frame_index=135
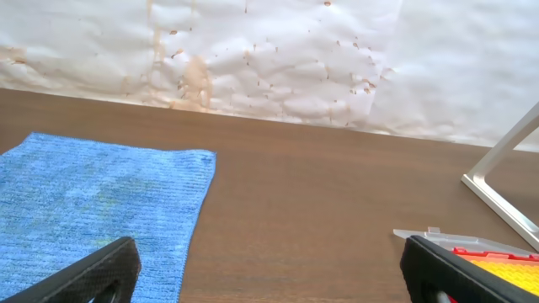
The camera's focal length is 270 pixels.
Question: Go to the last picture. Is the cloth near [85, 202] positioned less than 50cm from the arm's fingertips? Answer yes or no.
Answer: yes

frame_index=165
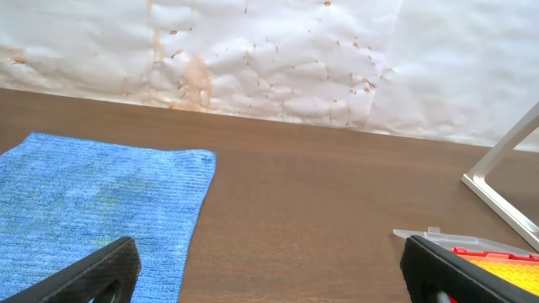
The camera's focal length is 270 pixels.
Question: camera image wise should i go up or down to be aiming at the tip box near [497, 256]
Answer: down

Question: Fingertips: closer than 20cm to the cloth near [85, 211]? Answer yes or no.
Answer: no

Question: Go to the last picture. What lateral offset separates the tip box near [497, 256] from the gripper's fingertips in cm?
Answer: 22.0cm right

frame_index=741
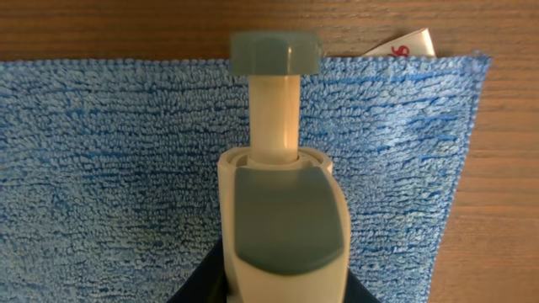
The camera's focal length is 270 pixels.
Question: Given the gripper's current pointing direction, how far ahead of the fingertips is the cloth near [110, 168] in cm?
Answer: 1.1cm

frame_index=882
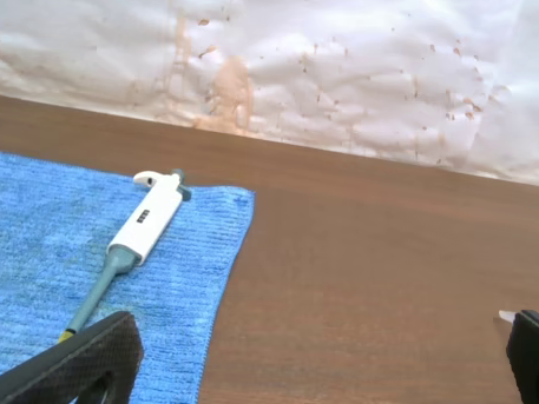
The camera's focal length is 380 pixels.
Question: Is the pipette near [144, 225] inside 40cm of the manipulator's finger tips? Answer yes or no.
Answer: yes

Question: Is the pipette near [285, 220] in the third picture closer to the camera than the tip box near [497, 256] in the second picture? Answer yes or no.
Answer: yes

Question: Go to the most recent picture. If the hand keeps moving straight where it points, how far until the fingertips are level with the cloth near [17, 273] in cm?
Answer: 15.1cm

